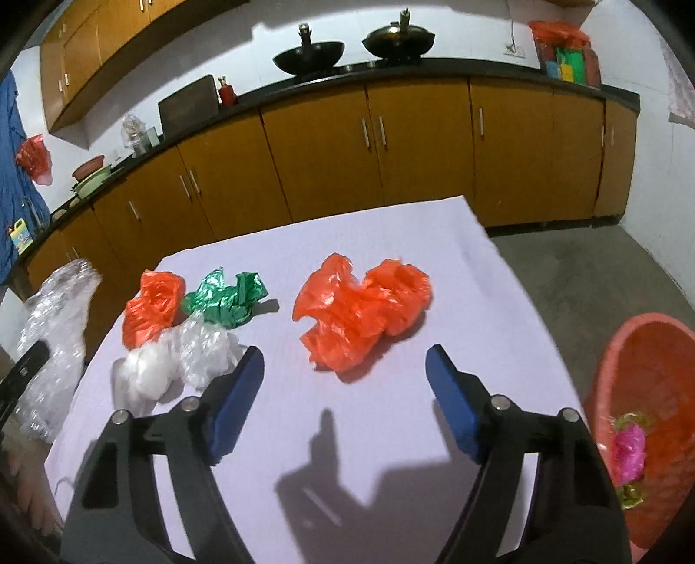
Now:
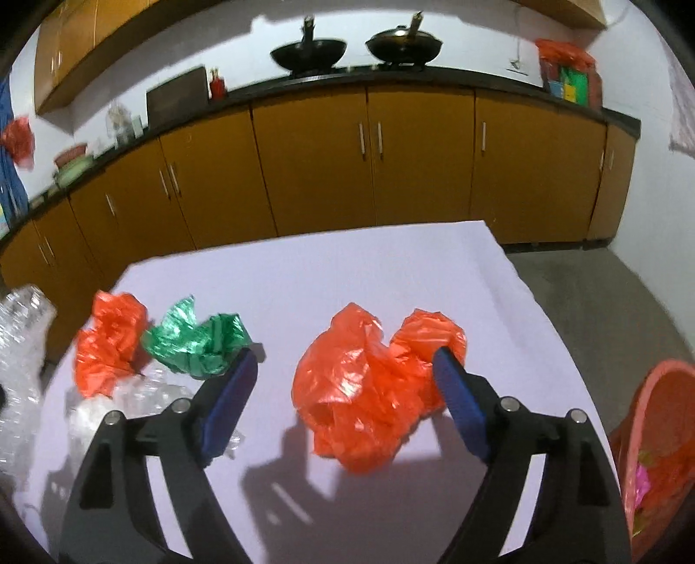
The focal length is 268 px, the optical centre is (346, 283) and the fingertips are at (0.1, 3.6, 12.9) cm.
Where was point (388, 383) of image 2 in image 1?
[356, 301]
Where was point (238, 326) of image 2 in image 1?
[258, 282]
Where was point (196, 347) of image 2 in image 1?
[226, 301]
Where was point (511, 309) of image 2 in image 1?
[479, 265]
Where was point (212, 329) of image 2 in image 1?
[238, 286]
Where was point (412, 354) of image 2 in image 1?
[376, 284]
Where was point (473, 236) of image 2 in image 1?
[451, 210]
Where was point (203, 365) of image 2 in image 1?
[231, 316]
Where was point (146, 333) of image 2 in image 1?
[185, 299]
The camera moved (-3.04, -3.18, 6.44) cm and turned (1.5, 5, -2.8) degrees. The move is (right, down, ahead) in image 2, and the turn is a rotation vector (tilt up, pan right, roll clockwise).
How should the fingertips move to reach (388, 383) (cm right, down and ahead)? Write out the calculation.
Match in image 1: (356, 301)
Lens distortion: too large to triangulate
Estimated depth ≈ 12.1 cm
Right of the camera ≈ 2.0 cm
Down from the camera ≈ 4.8 cm
From the fingertips = (right, down, depth) − fingertips = (2.0, 4.8, 12.1) − (0.1, 3.6, 12.9) = (1.9, 1.2, -0.8) cm
Is that point where the fingertips would close? yes
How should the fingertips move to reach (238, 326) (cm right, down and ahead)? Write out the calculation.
Match in image 1: (258, 282)
Lens distortion: too large to triangulate
Estimated depth ≈ 18.4 cm
Right of the camera ≈ -7.9 cm
Down from the camera ≈ 3.2 cm
From the fingertips = (right, down, depth) − fingertips = (-7.9, 3.2, 18.4) − (0.1, 3.6, 12.9) = (-8.0, -0.4, 5.5) cm
Is that point where the fingertips would close? no
